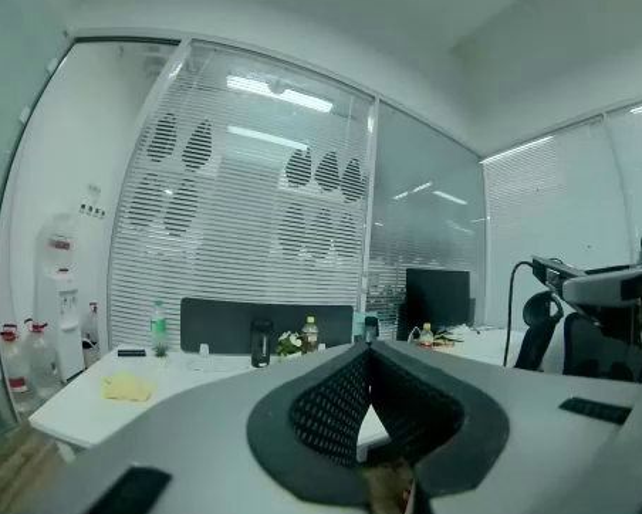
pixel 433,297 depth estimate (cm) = 112.0
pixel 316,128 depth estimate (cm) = 109.1
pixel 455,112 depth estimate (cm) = 142.0
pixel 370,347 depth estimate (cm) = 10.3
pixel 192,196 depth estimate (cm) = 92.5
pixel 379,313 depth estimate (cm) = 121.0
